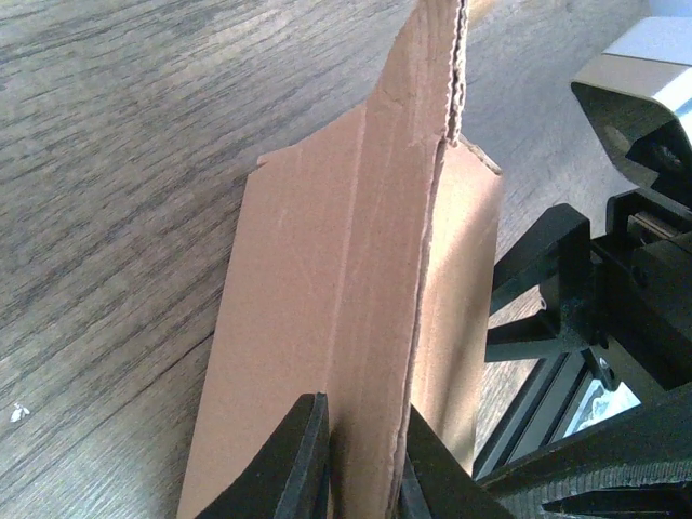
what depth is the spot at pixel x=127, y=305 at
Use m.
0.168 meters
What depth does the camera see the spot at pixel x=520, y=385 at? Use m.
0.302 meters
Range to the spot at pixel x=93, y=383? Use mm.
160 millimeters
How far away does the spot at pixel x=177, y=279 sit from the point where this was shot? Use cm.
17.9 centimeters
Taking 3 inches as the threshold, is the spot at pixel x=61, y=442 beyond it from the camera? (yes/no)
yes
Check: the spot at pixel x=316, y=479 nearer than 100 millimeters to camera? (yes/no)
yes
